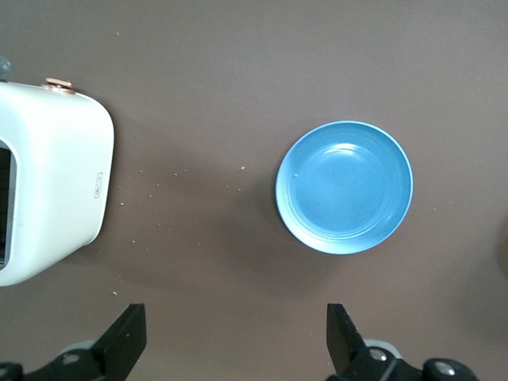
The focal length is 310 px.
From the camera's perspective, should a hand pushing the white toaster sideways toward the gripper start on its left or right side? Left.
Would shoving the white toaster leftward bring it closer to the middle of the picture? No.
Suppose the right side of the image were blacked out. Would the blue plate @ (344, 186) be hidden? Yes.
